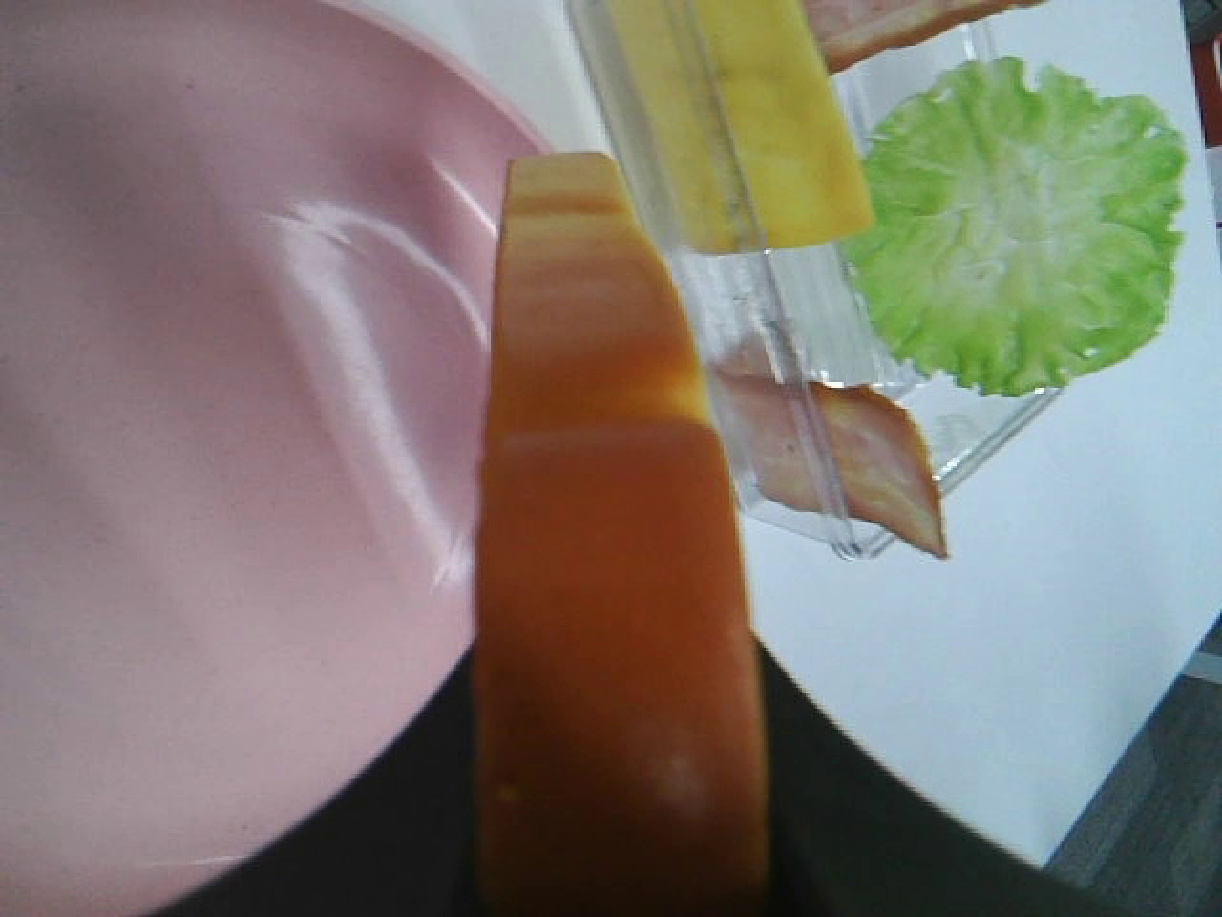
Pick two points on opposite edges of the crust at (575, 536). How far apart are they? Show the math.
Real span: about 1.9 cm
Edges: (480, 538), (740, 533)
Span in pixels = sqrt((740 - 480)^2 + (538 - 533)^2) = 260 px
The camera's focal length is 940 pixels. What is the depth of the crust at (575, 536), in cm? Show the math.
Distance = focal length * real span / span in pixels = 940 * 1.9 / 260 = 6.9 cm
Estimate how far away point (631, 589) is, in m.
0.067
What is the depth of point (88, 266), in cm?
19.8
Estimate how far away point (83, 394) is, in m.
0.198
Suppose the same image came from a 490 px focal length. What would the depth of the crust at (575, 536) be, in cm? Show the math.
Distance = focal length * real span / span in pixels = 490 * 1.9 / 260 = 3.6 cm
